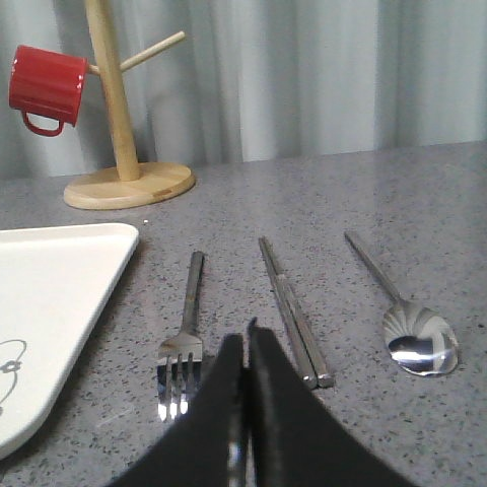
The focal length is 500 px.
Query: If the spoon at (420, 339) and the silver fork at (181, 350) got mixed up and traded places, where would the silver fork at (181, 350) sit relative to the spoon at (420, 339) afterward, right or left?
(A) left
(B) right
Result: B
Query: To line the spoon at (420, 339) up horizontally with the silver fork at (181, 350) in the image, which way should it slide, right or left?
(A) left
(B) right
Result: A
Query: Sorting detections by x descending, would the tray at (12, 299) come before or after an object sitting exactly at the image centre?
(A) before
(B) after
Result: B
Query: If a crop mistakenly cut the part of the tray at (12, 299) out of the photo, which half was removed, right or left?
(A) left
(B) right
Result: A
